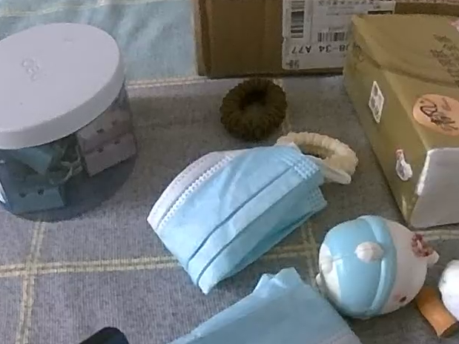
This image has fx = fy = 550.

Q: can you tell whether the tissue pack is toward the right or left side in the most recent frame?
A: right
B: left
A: A
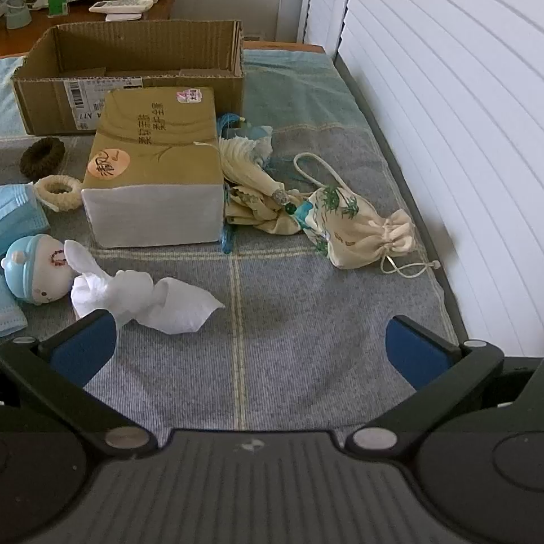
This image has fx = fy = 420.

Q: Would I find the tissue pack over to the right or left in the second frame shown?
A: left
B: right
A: A
